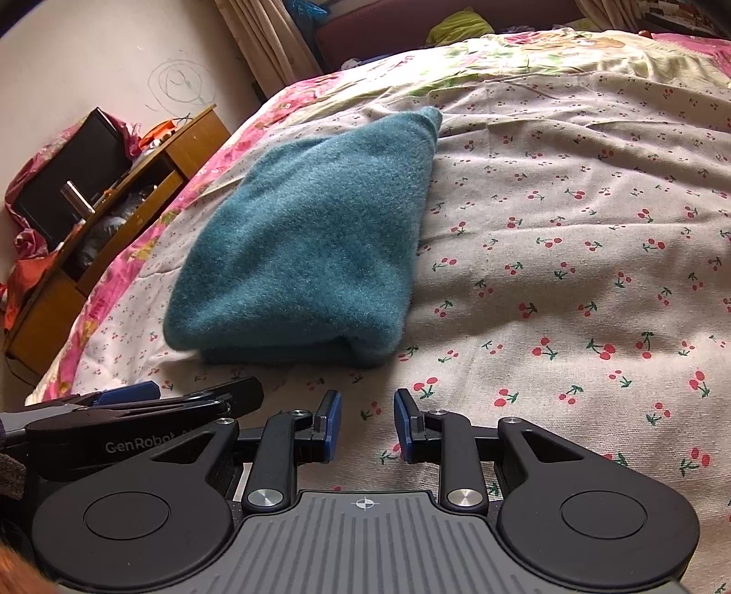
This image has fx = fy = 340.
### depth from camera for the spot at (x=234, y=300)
22.8 cm

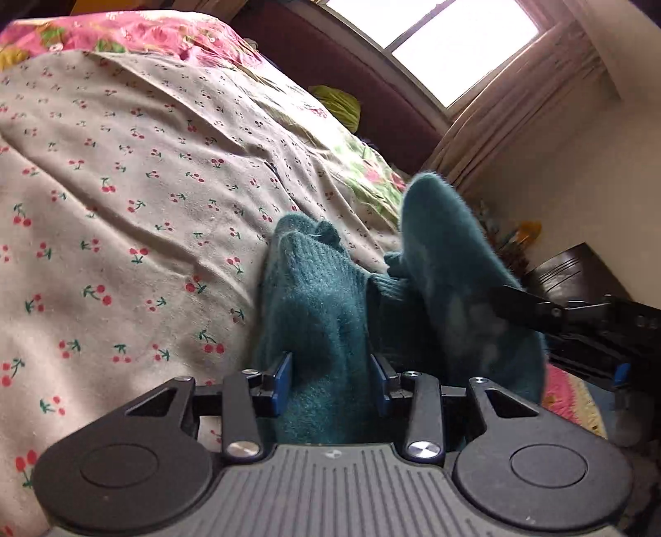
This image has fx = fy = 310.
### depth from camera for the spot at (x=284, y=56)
151.5 cm

